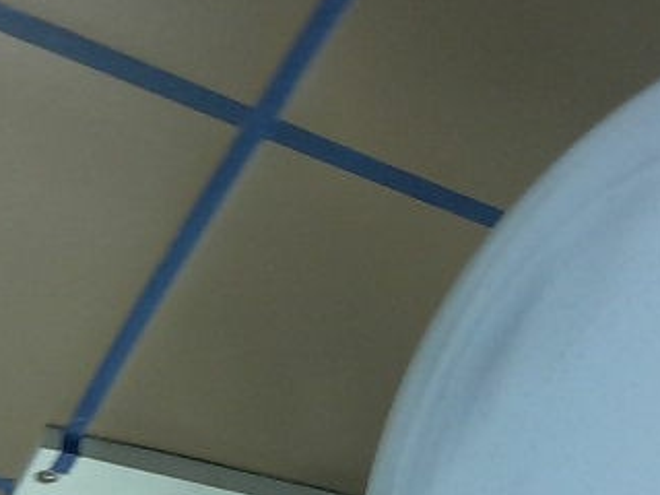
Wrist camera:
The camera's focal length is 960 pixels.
Question: What's the z-distance of pixel <38, 116> from the camera? I need it in inches. Answer in a sentence.
Answer: The depth is 13.0 in.

Question: Estimate the true distance between pixel <590, 273> and pixel <38, 116>. I need it in inches. Tell me briefly.
Answer: 8.5 in or so.

Question: From the camera's viewpoint, is pixel <611, 409> closer in than pixel <87, 196>?
Answer: yes

Question: Tell me which of pixel <157, 481> and pixel <590, 273> sits nearer to the lens. Answer in a sentence.
Answer: Pixel <590, 273> is nearer the lens.

Question: What depth would a depth sensor at the camera report for pixel <229, 314>? I need it in inches. Tell me briefly.
Answer: Looks like 16.0 in.

Question: Quick one: depth of pixel <304, 81>? I need it in inches. Tell me briefly.
Answer: 13.7 in.

Question: If you measured straight from pixel <157, 481> to pixel <611, 409> with a ruler, what would you get? I need it in inches. Answer in a sentence.
Answer: My estimate is 11.7 in.

